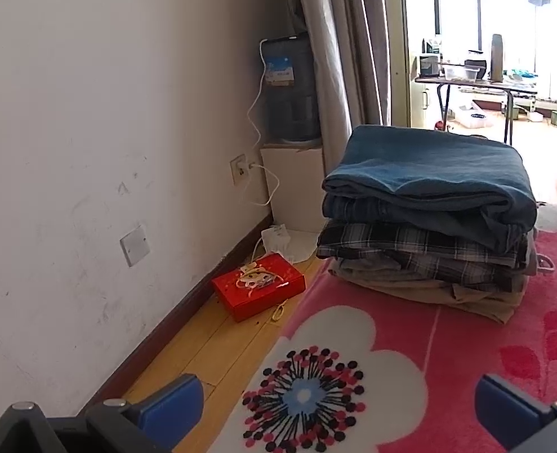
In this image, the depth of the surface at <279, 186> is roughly 156.9 cm.
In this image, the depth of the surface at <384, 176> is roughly 49.4 cm.
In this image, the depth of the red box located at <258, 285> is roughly 130.8 cm.
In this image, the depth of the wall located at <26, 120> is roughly 76.3 cm.
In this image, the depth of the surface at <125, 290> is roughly 105.9 cm.
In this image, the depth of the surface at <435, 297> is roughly 45.5 cm.
